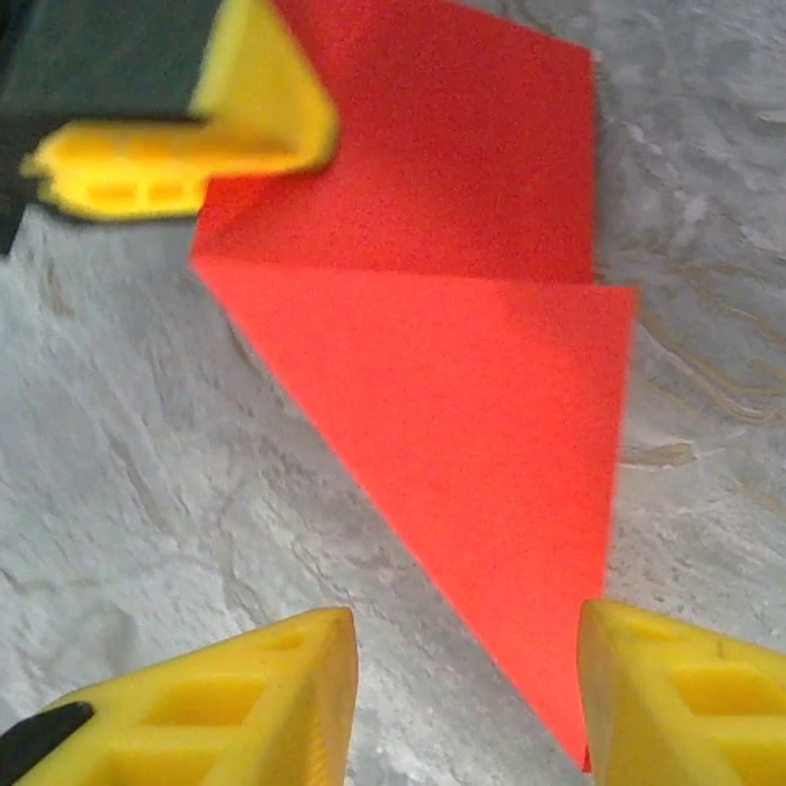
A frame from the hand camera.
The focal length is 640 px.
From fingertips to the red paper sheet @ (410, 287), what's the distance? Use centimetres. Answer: 8.6
